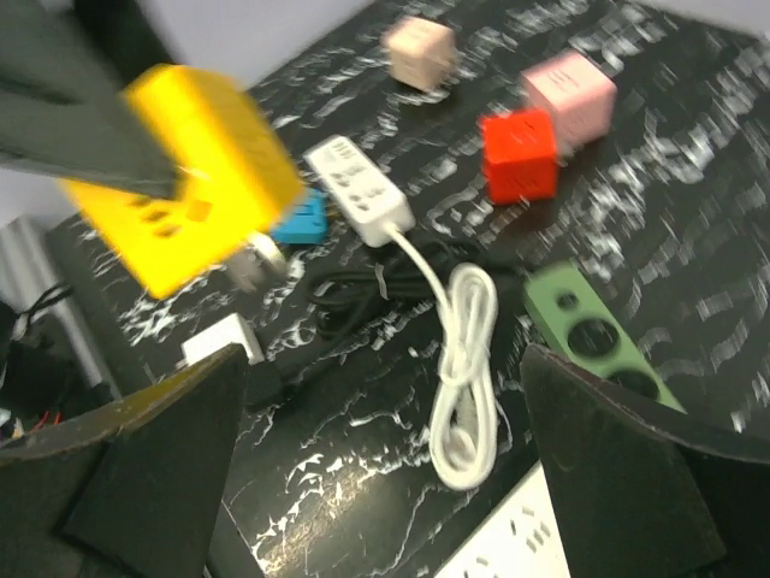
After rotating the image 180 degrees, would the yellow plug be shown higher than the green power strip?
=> no
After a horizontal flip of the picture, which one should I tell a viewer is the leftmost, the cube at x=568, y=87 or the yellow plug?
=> the cube
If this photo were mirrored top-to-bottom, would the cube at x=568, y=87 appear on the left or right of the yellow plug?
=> right
